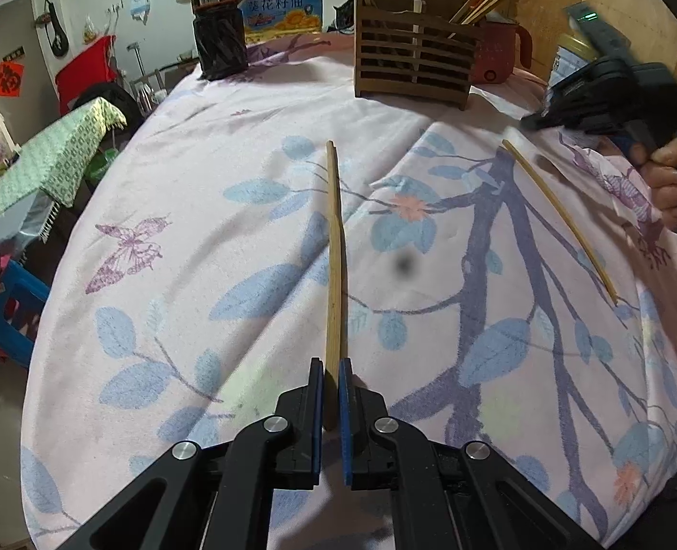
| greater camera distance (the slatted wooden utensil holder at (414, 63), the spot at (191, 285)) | the slatted wooden utensil holder at (414, 63) |
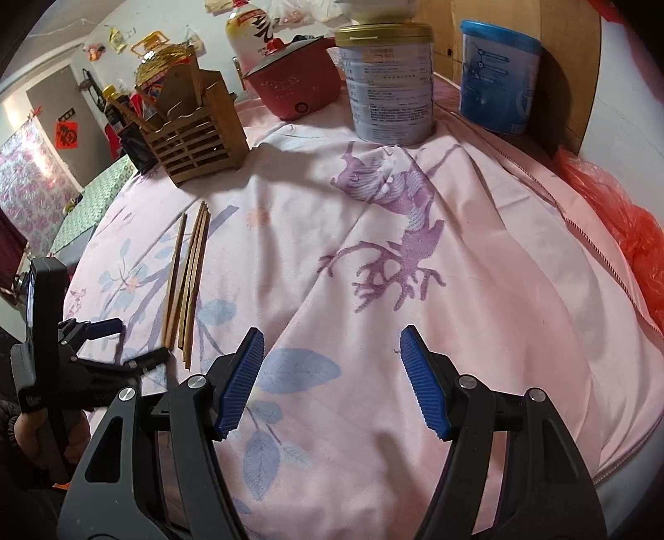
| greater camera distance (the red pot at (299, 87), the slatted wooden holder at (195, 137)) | the red pot |
